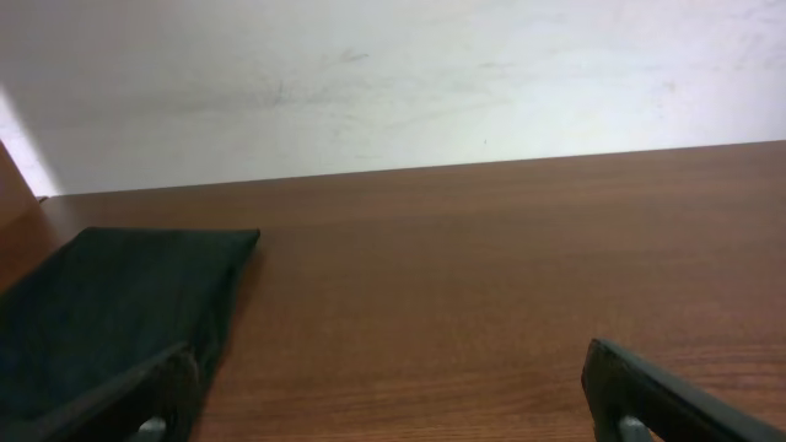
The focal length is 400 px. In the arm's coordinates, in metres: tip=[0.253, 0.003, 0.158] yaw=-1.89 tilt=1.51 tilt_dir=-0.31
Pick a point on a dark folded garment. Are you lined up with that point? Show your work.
Dark folded garment: at (112, 306)
Where the gripper would land, going straight down: below the picture
Offset right in the picture: about -0.265 m
Offset up in the picture: about 0.203 m
Picture right, in the arm's axes = (cos(yaw), sin(yaw)) = (cos(-1.89), sin(-1.89)) = (-0.314, -0.949)
Picture up, in the arm's axes = (-sin(yaw), cos(yaw)) = (0.949, -0.314)
Move = offset right * picture right + offset up * picture up = -0.265 * (-0.314, -0.949) + 0.203 * (0.949, -0.314) = (0.276, 0.188) m
Target = tip + move = (0.253, 0.003) + (0.276, 0.188) = (0.529, 0.191) m
Length of the move = sqrt(0.276^2 + 0.188^2) = 0.334 m
Lined up (within 0.02 m)? 0.334 >= 0.02, so no
